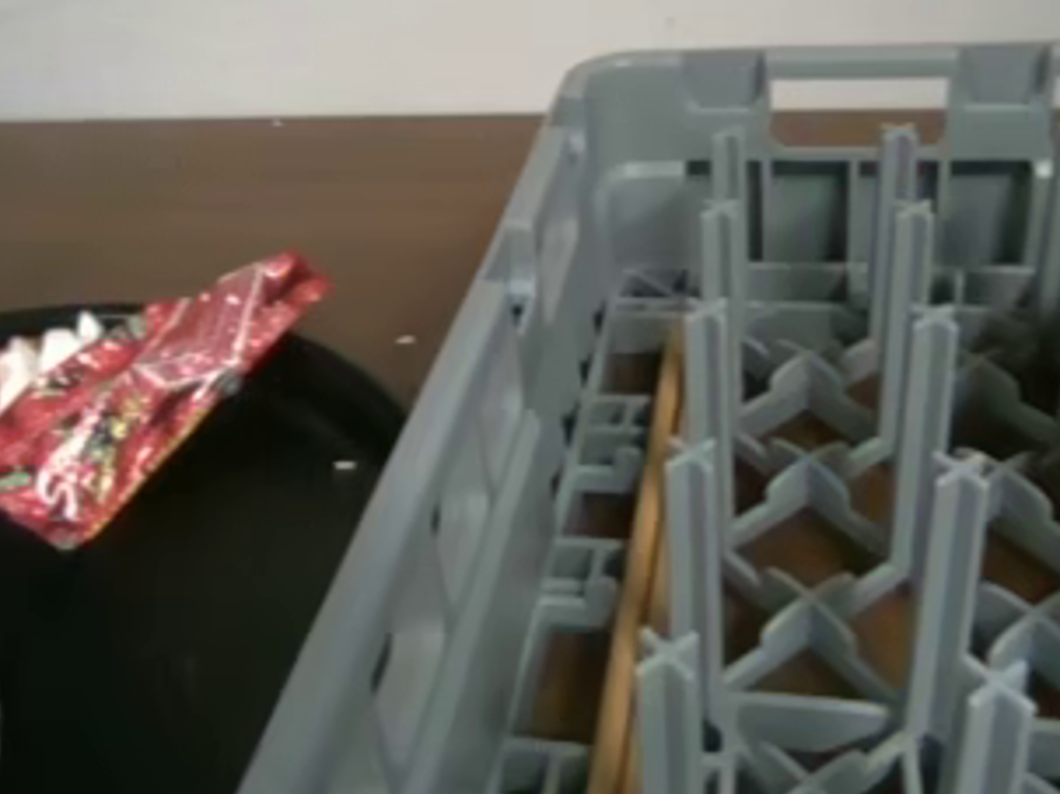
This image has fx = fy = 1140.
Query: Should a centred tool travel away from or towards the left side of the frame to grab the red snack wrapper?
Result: Towards
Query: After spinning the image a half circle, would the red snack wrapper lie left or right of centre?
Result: Right
